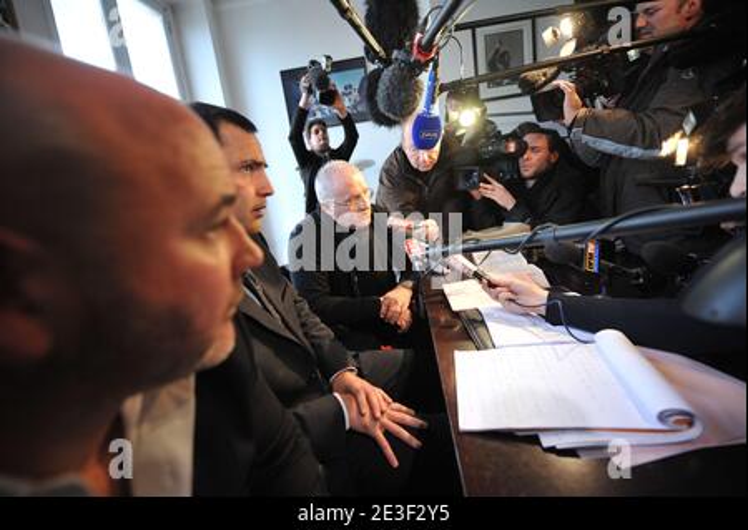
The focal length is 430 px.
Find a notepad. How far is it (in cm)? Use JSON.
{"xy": [569, 389], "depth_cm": 60.2}
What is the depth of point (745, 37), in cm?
72.2
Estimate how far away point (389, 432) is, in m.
0.799
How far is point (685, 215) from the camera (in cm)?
46.4
